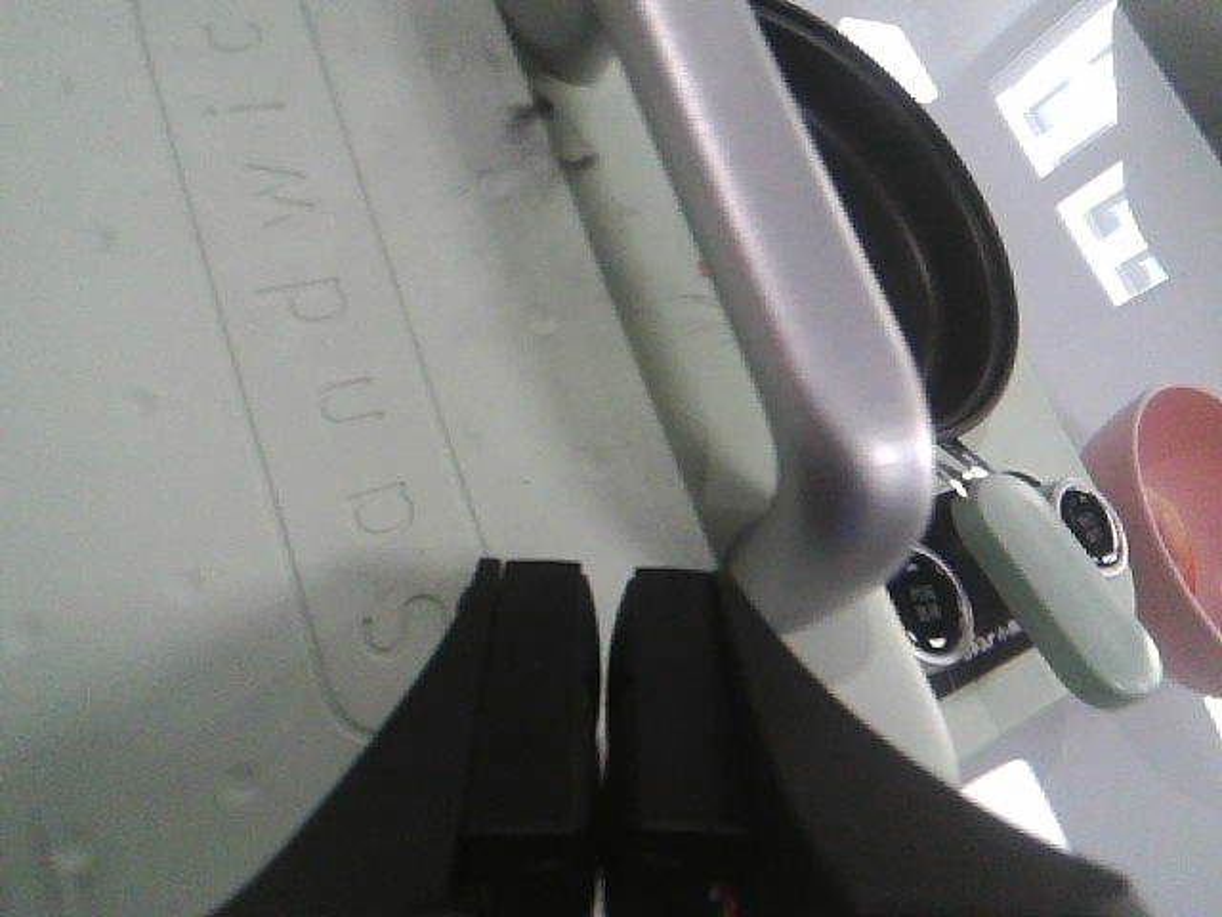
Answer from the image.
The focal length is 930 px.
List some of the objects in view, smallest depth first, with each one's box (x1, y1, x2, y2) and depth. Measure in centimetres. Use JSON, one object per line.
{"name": "black frying pan", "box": [752, 0, 1161, 707], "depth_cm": 34.1}
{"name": "pink bowl", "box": [1083, 384, 1222, 695], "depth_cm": 41.5}

